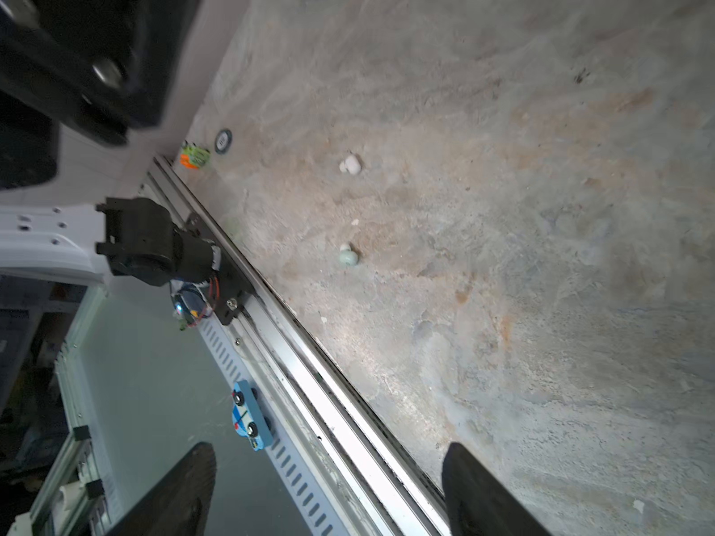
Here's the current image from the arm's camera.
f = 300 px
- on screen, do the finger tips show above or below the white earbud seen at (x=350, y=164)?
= below
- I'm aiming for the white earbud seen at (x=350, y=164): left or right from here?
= right
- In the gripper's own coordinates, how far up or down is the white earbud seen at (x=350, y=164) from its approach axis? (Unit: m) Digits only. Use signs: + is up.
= 0.048
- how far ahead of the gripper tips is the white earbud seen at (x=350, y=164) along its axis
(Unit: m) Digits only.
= 0.312
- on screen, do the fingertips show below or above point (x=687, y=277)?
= below
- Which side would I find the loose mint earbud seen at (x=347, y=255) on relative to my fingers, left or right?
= right
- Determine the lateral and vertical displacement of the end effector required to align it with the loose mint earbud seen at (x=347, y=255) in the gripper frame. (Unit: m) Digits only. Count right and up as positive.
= 0.024, -0.038
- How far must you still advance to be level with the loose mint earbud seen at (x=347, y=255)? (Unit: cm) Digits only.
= 25.8
